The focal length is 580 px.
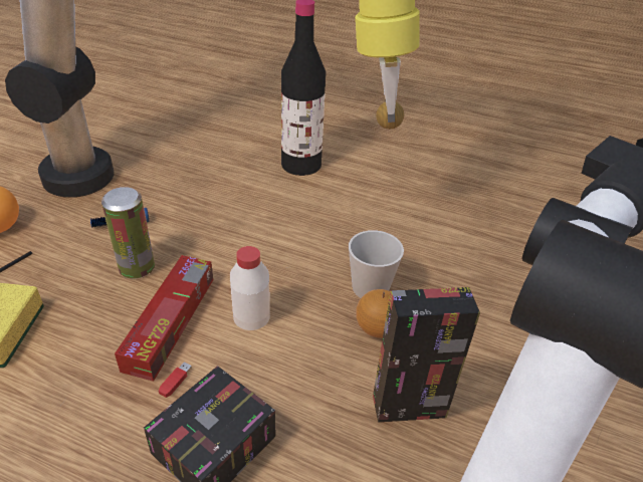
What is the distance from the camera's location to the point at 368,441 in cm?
66.6

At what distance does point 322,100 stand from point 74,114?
41.0cm

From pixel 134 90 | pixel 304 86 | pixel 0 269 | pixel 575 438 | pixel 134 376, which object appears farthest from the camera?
pixel 134 90

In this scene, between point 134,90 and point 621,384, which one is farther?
point 134,90

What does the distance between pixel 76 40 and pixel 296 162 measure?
852 millimetres

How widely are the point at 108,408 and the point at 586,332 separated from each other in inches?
21.72

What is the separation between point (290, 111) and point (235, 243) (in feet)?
0.829

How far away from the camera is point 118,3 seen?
174.4cm

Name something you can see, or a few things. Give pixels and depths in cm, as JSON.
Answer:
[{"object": "cup", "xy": [375, 254], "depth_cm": 85.3}, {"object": "box", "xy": [211, 430], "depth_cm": 60.6}, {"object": "can", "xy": [129, 232], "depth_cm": 78.8}]

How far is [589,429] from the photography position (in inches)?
14.95

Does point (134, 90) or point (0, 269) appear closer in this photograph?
point (0, 269)

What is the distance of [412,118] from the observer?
125.6cm

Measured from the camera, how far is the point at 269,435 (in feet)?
2.128

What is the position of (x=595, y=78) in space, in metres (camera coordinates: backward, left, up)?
(-1.448, -0.674, 0.400)

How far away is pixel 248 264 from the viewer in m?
0.719

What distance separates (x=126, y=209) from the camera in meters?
0.764

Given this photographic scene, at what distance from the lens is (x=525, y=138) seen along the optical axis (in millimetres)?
1212

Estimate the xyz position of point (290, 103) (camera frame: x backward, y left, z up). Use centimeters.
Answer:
(-98.5, 5.2, 23.4)
